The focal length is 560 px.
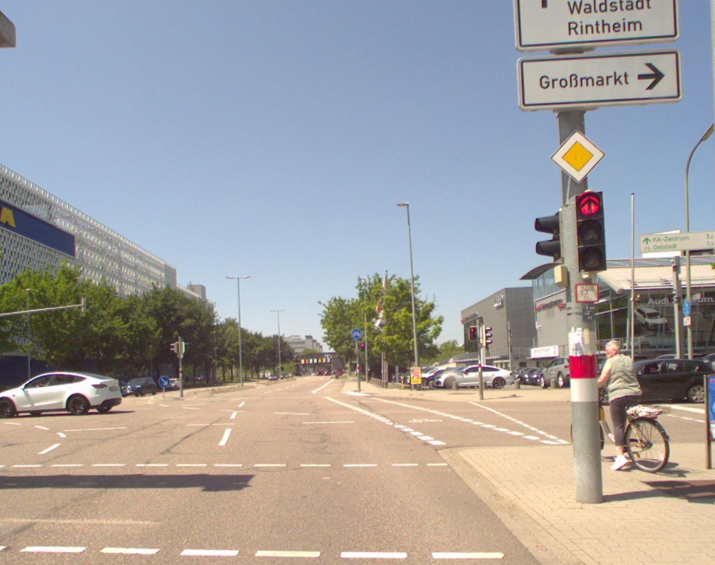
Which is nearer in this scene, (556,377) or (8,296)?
(556,377)

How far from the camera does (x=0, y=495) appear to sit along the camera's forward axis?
6281 mm

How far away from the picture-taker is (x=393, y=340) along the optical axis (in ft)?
106

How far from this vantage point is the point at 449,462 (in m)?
8.24

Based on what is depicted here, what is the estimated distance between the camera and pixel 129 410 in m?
21.5

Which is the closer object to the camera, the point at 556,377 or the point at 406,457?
the point at 406,457

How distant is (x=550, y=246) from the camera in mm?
6446

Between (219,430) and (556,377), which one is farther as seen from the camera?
(556,377)

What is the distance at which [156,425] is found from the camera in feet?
48.1

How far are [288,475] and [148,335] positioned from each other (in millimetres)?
64526

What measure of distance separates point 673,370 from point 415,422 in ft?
31.0

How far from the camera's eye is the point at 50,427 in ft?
48.9

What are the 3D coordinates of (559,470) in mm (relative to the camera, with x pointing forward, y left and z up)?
(7381, -2750, -2525)

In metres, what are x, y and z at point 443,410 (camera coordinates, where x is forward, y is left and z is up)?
(17.37, -2.73, -4.01)

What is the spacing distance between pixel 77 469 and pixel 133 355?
73099 mm

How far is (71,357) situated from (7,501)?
6296 centimetres

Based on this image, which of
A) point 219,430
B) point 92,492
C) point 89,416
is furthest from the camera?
point 89,416

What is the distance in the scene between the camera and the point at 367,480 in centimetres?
710

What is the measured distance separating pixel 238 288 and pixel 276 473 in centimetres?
4527

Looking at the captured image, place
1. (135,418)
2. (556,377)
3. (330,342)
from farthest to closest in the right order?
(330,342), (556,377), (135,418)

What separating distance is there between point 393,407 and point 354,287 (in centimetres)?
4746

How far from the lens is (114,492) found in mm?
6406

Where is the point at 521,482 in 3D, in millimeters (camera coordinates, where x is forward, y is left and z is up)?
(6622, -2013, -2421)
